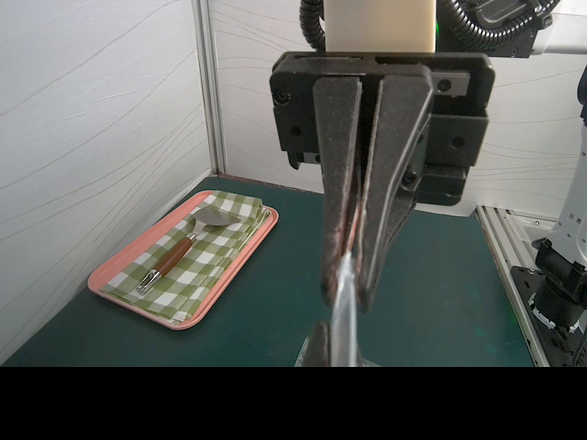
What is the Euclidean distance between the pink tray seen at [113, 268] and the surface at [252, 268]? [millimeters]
about 236 mm
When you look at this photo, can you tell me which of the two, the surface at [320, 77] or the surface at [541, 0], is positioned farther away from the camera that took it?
the surface at [541, 0]
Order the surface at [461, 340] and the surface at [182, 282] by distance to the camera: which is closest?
the surface at [461, 340]
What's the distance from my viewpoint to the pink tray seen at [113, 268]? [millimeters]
about 570 mm
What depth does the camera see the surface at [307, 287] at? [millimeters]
about 540 mm
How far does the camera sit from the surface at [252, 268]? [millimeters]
about 580 mm
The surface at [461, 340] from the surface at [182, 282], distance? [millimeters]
about 464 mm
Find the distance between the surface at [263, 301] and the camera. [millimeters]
about 518 mm
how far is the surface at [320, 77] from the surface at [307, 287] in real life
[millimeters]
about 467 mm
